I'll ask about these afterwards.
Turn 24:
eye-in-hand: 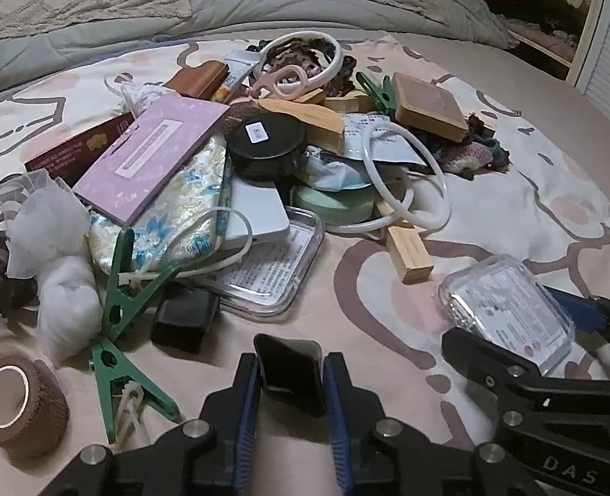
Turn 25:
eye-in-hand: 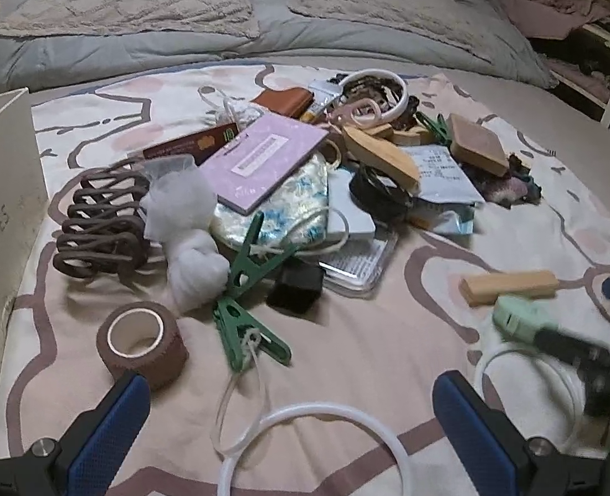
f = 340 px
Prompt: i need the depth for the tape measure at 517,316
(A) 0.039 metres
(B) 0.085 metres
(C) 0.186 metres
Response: C

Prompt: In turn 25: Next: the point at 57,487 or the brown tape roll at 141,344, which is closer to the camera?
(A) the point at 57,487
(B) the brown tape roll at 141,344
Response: A

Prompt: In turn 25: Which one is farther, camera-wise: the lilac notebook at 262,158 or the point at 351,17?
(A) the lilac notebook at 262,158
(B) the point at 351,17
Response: B

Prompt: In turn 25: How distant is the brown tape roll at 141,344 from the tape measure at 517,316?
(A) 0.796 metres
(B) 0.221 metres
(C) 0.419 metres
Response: B

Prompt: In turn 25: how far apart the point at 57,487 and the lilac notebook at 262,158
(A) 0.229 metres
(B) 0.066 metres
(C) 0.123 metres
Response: A

